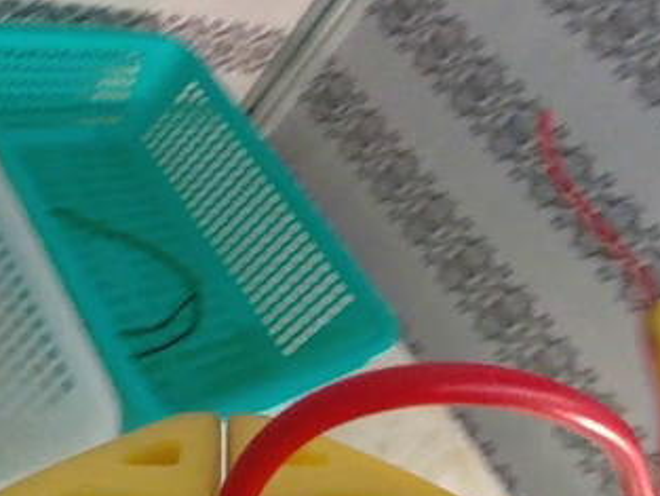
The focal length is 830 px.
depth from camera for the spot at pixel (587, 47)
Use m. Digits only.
0.761

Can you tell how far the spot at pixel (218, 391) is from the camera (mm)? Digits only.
647

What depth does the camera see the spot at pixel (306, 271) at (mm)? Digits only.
695

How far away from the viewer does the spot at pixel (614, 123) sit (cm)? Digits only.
75.8

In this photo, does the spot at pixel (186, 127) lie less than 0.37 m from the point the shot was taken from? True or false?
False.

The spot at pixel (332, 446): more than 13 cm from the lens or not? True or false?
False.

